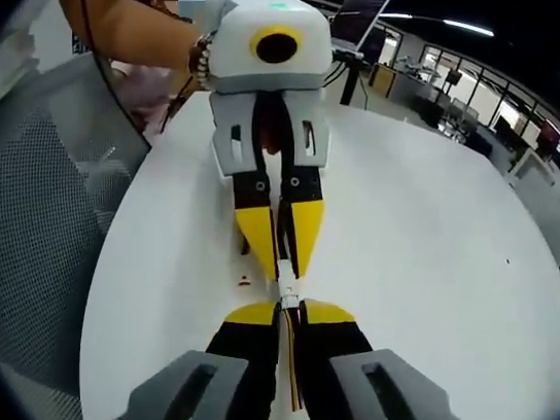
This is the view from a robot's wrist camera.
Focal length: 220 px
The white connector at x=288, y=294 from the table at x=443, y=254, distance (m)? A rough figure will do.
0.22 m or so.
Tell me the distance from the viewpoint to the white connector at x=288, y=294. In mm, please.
Looks like 130 mm.
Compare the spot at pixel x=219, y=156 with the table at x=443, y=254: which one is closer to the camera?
The spot at pixel x=219, y=156 is in front.
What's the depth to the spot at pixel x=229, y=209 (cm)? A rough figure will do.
Roughly 22 cm.
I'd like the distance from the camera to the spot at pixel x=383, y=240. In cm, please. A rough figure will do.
The spot at pixel x=383, y=240 sits about 22 cm away.
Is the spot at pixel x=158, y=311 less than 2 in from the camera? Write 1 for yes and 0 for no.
0
